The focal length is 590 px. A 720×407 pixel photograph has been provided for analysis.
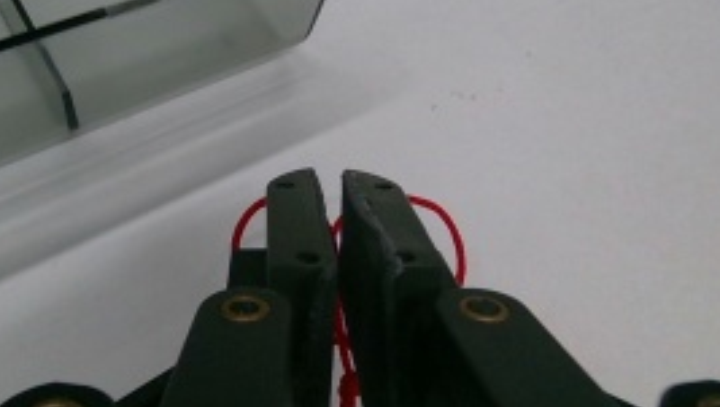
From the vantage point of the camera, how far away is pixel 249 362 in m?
0.062

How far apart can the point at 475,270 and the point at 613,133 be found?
0.066 meters

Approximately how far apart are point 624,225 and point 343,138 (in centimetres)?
8.0

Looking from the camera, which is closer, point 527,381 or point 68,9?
point 527,381

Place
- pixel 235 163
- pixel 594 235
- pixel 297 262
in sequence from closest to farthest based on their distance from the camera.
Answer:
pixel 297 262
pixel 235 163
pixel 594 235

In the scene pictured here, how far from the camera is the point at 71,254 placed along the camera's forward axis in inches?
4.67

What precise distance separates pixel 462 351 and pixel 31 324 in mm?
89

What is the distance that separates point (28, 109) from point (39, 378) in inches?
2.07

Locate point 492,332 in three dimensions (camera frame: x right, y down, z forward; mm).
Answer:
(15, 15, 71)

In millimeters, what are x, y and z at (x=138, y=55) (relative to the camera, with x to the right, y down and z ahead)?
(-42, -28, 108)

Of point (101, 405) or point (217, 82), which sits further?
point (217, 82)

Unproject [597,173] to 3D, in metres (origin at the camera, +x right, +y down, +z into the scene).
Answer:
(0.065, -0.008, 0.171)

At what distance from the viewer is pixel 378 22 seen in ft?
0.552

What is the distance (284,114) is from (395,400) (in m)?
0.085

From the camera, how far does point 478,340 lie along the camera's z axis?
0.070 metres

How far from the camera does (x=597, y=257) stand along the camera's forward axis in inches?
6.30

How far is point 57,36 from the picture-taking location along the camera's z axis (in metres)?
0.089

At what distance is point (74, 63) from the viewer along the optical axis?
98 millimetres

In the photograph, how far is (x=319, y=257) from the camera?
0.082 meters

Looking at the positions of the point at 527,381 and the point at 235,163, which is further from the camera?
the point at 235,163

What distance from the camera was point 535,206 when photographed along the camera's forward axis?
0.526ft

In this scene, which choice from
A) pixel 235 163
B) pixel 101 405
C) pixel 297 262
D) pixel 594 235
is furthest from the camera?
pixel 594 235

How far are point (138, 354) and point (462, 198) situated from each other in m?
0.087
